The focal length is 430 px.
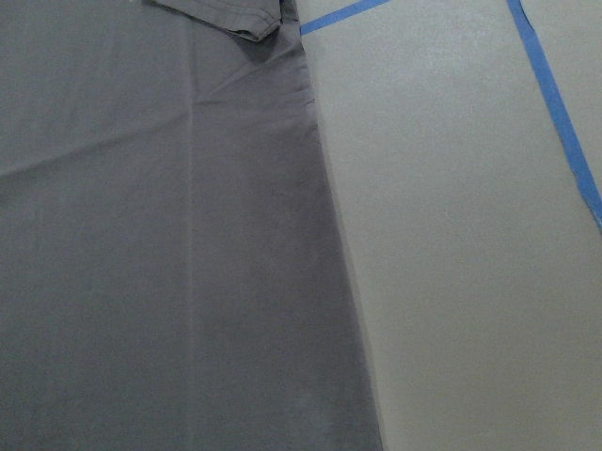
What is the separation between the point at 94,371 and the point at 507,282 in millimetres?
316

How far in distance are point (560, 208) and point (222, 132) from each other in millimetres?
253

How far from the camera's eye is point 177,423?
31.7 cm

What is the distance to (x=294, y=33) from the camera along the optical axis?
1.186 ft

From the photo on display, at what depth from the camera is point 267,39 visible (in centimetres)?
36.8

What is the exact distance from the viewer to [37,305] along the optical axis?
0.382 m

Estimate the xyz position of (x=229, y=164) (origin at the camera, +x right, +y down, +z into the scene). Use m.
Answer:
(-0.058, -0.048, 0.352)

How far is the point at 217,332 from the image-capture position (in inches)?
12.69

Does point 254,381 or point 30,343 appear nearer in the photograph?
point 254,381

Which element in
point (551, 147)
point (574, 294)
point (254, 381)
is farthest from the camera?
point (254, 381)

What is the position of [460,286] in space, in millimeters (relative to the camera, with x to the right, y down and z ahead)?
(101, 40, 279)

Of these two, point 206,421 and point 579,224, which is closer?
point 579,224

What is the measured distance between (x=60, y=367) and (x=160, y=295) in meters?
0.109

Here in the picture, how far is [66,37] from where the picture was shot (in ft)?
1.480

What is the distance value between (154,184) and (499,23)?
294 mm

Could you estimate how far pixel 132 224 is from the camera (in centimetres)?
36.9

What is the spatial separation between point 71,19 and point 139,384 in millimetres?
379

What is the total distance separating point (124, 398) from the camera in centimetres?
33.5

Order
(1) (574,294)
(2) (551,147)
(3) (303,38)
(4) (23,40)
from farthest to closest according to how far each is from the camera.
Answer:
(4) (23,40)
(3) (303,38)
(2) (551,147)
(1) (574,294)

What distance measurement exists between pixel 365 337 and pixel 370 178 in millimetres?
112

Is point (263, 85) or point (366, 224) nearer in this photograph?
point (366, 224)

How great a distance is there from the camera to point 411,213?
29.9 cm

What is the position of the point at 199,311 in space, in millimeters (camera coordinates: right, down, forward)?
(-78, 67, 331)
